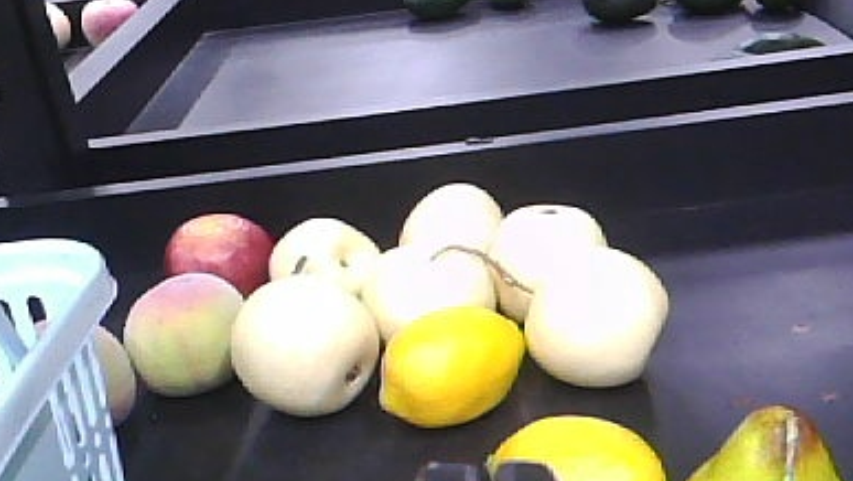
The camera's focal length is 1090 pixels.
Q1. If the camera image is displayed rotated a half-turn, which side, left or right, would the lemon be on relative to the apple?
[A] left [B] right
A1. A

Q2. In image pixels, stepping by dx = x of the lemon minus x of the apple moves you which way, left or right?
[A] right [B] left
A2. A

